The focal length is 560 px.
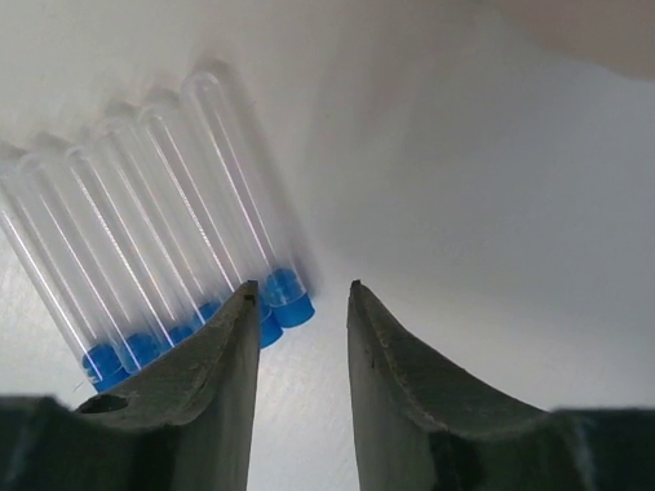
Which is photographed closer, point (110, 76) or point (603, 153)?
point (110, 76)

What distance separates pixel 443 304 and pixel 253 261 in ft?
0.22

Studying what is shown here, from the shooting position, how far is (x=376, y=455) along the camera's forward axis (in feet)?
0.29

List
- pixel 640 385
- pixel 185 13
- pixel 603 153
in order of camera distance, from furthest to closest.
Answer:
1. pixel 640 385
2. pixel 603 153
3. pixel 185 13

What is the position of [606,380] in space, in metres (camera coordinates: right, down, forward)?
(0.103, 0.050, 0.209)

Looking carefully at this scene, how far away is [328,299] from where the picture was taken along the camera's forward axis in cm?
19.1

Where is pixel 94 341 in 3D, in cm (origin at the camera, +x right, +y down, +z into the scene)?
(-7.9, 3.3, 18.7)

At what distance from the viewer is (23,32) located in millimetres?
160

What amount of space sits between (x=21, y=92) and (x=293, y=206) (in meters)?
0.09

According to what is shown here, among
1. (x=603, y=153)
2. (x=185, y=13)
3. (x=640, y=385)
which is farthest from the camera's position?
(x=640, y=385)

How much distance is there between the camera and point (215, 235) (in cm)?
18.1

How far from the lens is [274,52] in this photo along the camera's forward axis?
167 millimetres

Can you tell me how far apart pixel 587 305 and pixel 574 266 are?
0.02 metres

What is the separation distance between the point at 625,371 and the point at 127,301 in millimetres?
181

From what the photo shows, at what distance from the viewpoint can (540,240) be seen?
192 millimetres

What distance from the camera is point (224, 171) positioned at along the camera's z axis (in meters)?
0.18

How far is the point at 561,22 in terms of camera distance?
16.5cm

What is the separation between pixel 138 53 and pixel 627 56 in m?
0.14

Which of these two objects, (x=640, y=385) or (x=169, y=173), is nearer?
(x=169, y=173)

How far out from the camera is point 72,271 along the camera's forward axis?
18.0 centimetres

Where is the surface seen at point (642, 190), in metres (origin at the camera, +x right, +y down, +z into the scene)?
(0.107, -0.019, 0.191)

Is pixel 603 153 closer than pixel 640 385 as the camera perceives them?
Yes

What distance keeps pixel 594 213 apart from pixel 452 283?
5.3 centimetres
